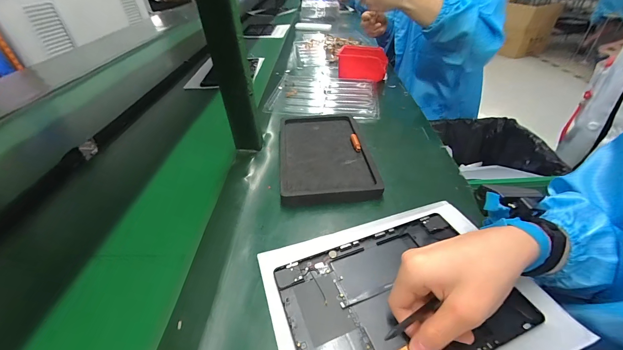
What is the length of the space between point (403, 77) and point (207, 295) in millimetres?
848

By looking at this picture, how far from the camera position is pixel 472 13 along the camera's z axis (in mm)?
567

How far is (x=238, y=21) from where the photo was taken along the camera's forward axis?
393 mm

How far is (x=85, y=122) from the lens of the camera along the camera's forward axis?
1.04 meters

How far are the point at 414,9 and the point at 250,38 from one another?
81.1 cm

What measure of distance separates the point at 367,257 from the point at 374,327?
0.265 ft

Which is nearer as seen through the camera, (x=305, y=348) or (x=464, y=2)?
(x=305, y=348)

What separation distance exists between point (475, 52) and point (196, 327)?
726 millimetres

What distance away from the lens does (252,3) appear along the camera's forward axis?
6.876 feet

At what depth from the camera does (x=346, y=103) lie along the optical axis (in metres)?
0.68

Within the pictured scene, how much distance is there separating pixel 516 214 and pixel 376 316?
18.0cm

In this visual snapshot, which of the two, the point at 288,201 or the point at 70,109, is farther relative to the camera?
the point at 70,109

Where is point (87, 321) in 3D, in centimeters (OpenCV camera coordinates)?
(-30.7, 20.2, 37.5)

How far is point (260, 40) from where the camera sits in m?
1.24

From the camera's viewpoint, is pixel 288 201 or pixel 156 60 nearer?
pixel 288 201

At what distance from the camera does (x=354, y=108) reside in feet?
2.18

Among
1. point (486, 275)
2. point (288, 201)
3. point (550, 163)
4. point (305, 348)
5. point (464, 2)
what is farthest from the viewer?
point (550, 163)

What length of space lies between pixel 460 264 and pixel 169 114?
857 mm

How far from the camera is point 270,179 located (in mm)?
456

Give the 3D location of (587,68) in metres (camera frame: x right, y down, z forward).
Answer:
(2.039, -0.790, 2.022)

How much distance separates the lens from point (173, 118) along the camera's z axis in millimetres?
837

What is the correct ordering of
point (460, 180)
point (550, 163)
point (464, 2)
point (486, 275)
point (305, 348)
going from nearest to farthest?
1. point (486, 275)
2. point (305, 348)
3. point (460, 180)
4. point (464, 2)
5. point (550, 163)

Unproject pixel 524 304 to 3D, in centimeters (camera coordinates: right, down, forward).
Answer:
(21.6, 13.1, 27.7)
